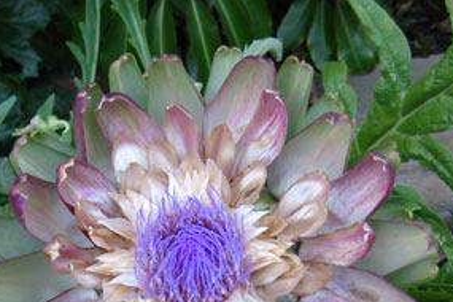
Judging by the image, how wide do you think the flower center is (metres)?
0.039 m
